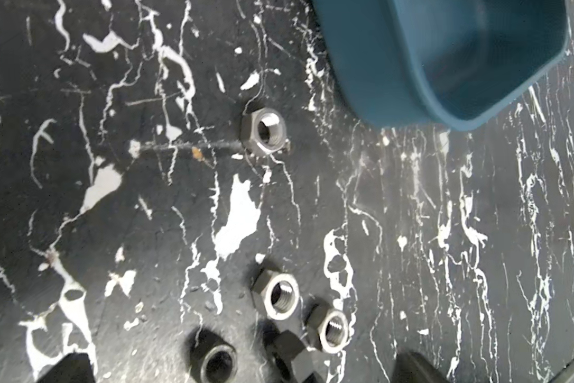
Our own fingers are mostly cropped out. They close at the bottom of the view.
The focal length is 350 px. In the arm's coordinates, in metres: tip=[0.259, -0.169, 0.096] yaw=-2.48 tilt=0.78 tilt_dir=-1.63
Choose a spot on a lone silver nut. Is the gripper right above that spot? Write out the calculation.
Lone silver nut: pixel (264, 130)
Spot straight below the gripper: (146, 300)
Gap right in the picture ≈ 0.066 m
Gap up in the picture ≈ 0.082 m
Picture right, in the arm's axes = (cos(yaw), sin(yaw)) = (cos(-2.48), sin(-2.48)) = (-0.789, -0.614)
Picture up, in the arm's axes = (-sin(yaw), cos(yaw)) = (0.614, -0.789)
Move = gap right × picture right + gap up × picture up = 0.066 × (-0.789, -0.614) + 0.082 × (0.614, -0.789) = (-0.002, -0.105) m
New position = tip + move = (0.259, -0.169) + (-0.002, -0.105) = (0.257, -0.274) m
Distance to move = √((-0.002)² + (-0.105)²) = 0.105 m
Lined up (within 0.02 m)? 0.105 ≥ 0.02, so no
